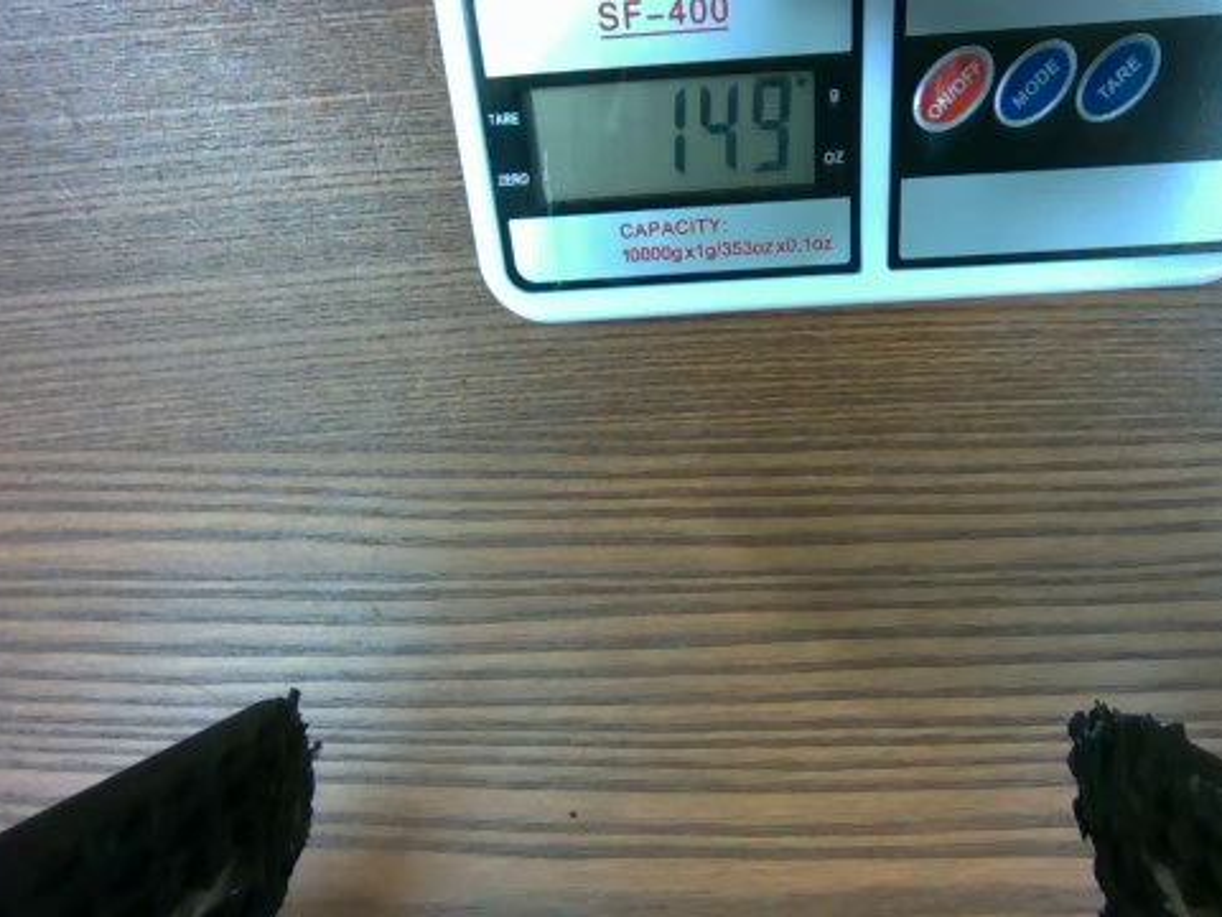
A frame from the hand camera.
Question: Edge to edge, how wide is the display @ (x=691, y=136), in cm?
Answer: 2.0 centimetres

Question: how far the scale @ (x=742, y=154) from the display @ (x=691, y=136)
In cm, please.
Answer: 1.0 centimetres

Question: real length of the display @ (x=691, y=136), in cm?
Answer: 5.0 centimetres

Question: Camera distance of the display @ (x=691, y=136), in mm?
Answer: 150 millimetres

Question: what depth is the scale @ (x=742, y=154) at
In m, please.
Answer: 0.151 metres

